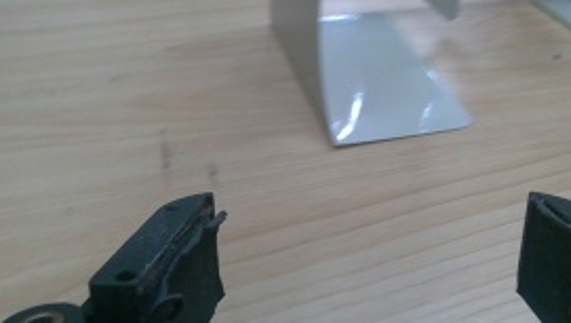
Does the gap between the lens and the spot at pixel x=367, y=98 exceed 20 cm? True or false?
True.
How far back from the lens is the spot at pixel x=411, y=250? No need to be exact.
19 cm.
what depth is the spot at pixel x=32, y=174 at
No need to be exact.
22 cm.
